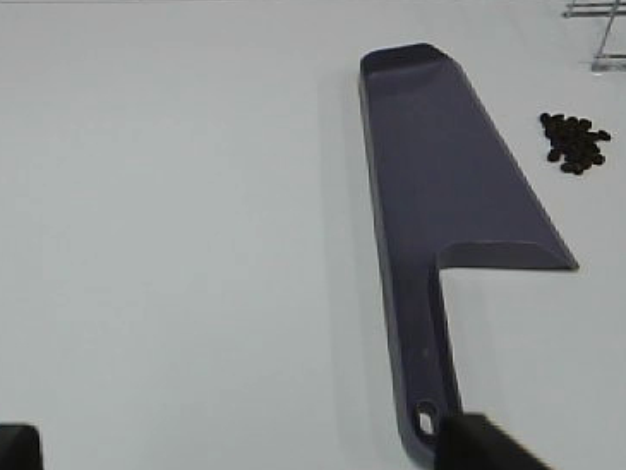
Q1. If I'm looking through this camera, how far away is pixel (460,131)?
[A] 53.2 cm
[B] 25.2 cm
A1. A

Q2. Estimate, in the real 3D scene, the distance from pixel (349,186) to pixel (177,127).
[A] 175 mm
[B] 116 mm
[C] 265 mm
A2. B

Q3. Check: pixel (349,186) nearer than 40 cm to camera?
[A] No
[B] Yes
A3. A

